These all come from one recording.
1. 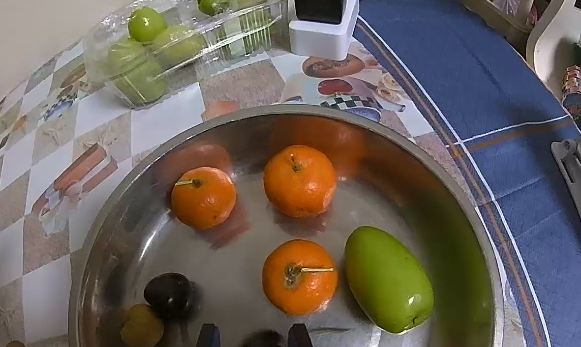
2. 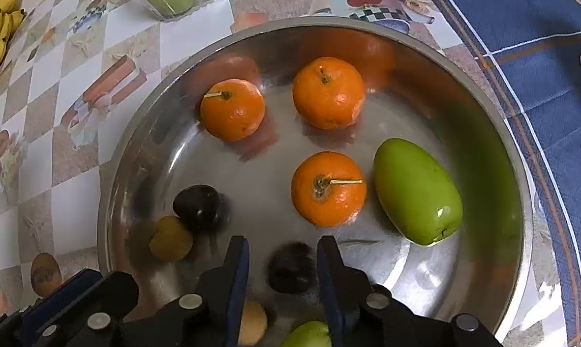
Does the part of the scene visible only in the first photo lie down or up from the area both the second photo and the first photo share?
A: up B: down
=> A
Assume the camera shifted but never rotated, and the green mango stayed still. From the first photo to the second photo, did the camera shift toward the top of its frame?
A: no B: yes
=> A
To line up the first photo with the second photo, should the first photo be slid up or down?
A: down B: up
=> B
